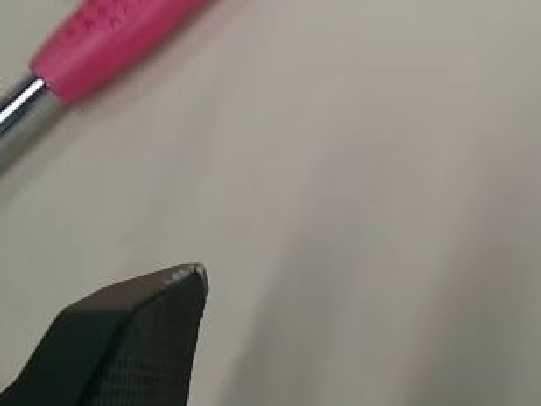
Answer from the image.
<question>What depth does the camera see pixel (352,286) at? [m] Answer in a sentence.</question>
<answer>It's about 0.148 m away.</answer>
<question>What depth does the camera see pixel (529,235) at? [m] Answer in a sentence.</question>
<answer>It's about 0.140 m away.</answer>
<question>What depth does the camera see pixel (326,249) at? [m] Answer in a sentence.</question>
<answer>It's about 0.153 m away.</answer>
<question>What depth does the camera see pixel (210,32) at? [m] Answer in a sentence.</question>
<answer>It's about 0.187 m away.</answer>
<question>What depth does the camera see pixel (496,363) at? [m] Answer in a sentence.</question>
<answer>It's about 0.132 m away.</answer>
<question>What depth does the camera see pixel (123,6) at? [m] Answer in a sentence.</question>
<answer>It's about 0.178 m away.</answer>
